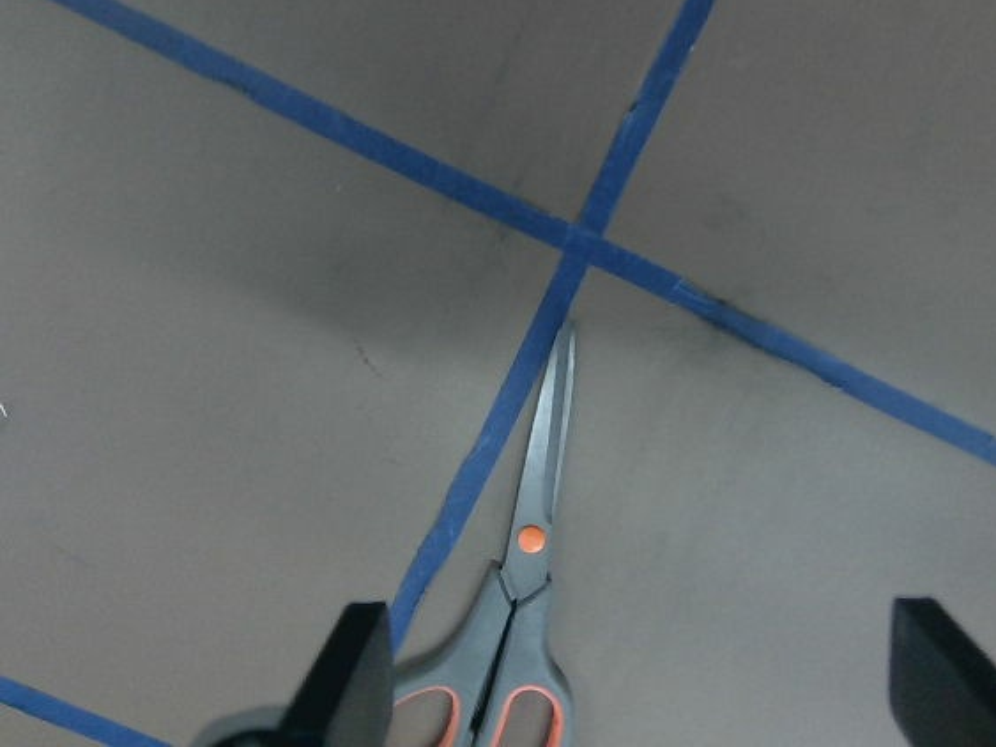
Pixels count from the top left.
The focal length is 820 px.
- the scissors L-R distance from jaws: 1.6 in left
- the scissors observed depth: 12.0 in
